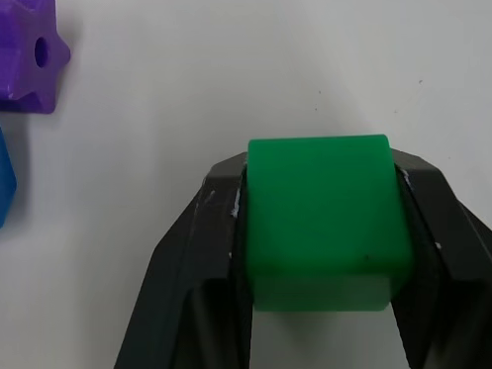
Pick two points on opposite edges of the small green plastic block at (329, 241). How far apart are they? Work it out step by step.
Real size ≈ 3.6 cm
Edges: (329, 138), (329, 310)
Size in the image = 310 − 138 = 172 px
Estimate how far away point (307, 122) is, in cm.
11.8
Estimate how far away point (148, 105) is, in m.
0.114
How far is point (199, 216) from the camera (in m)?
0.065
